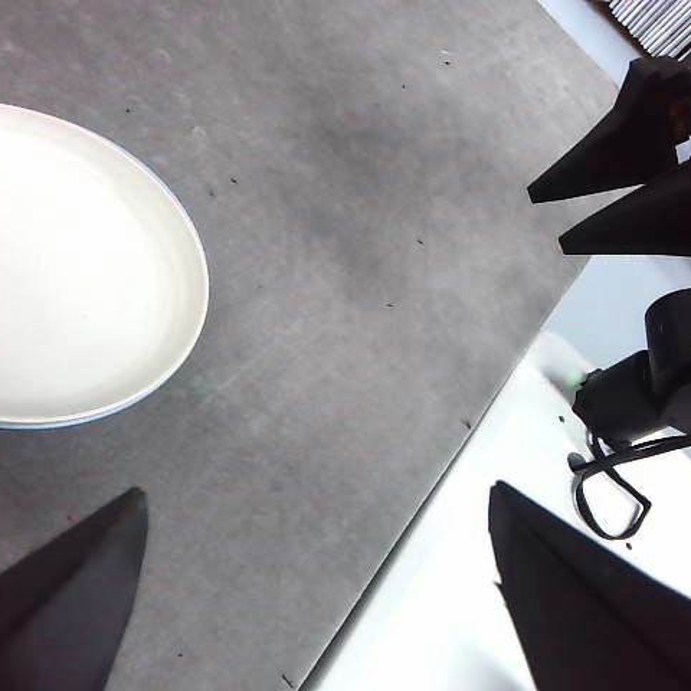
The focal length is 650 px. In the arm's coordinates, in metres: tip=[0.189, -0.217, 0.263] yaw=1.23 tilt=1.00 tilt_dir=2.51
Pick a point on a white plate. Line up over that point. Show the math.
White plate: pixel (29, 294)
Going straight down, the gripper lands at: (116, 671)
Error right in the image ≈ -0.081 m
Error up in the image ≈ 0.180 m
Image right, in the arm's axes = (cos(yaw), sin(yaw)) = (cos(1.23), sin(1.23)) = (0.334, 0.942)
Image up, in the arm's axes = (-sin(yaw), cos(yaw)) = (-0.942, 0.334)
Move = error right × image right + error up × image up = -0.081 × (0.334, 0.942) + 0.180 × (-0.942, 0.334) = (-0.197, -0.016) m
Target = tip + move = (0.189, -0.217) + (-0.197, -0.016) = (-0.008, -0.233) m
Distance to move = √((-0.197)² + (-0.016)²) = 0.198 m
Already lined up (within 0.02 m)? 0.198 ≥ 0.02, so no
